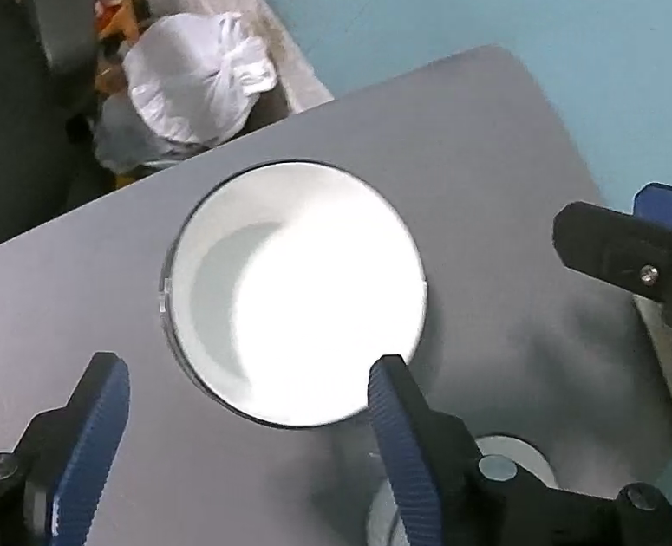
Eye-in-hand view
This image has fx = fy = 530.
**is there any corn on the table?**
no, there isn't any

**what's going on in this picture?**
a gripper with black and blue fingers is held over a grey table with a round white dish on it, and there's a white plastic bag off to the side in the background.

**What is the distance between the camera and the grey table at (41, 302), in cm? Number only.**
24.2

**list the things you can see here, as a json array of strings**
["large round white dish with a dark rim", "grey table", "black and blue gripper fingers", "partly hidden round white object", "white plastic bag", "blue-green floor"]

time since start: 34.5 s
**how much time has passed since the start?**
34.5 s

